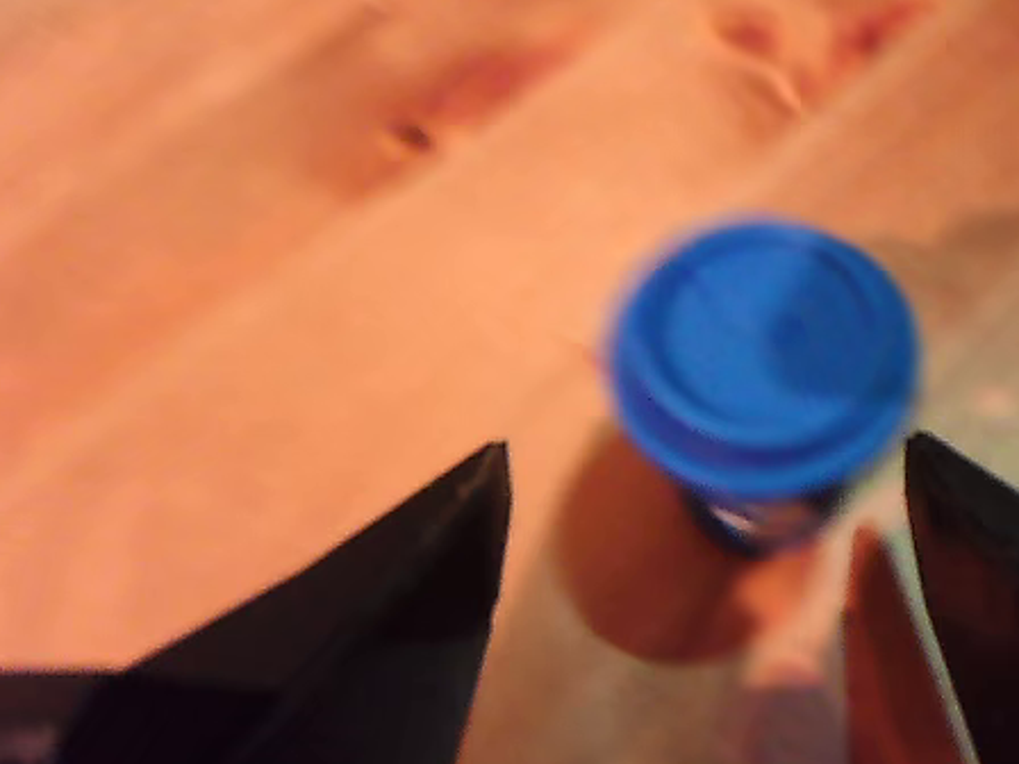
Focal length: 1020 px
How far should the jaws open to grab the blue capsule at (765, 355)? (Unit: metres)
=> Looks like 0.034 metres.
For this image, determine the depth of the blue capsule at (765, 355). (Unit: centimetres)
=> Depth: 11.5 centimetres.
